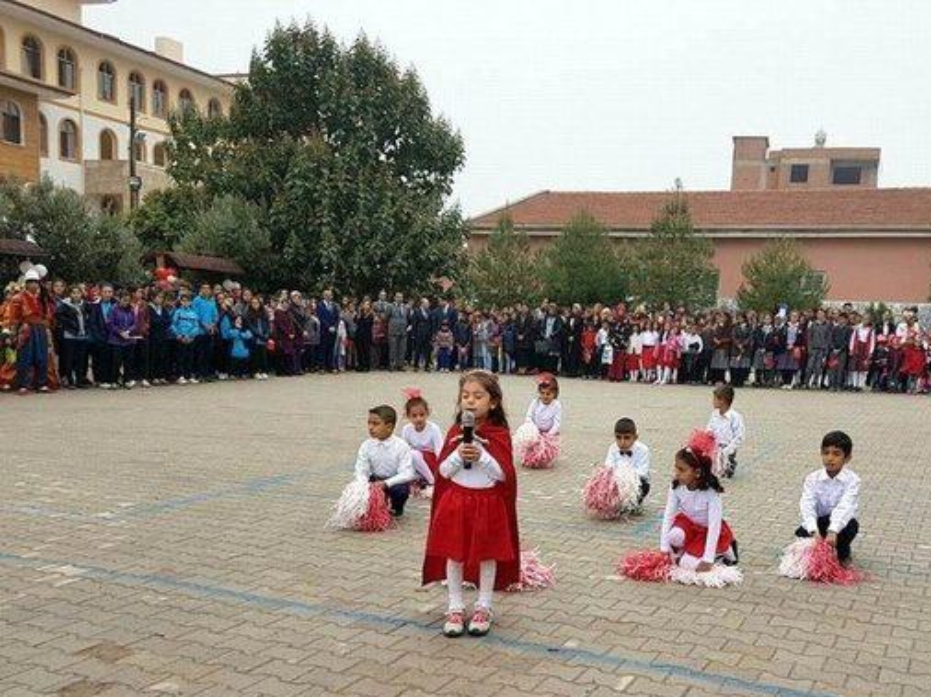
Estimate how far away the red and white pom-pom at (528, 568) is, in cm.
592.6
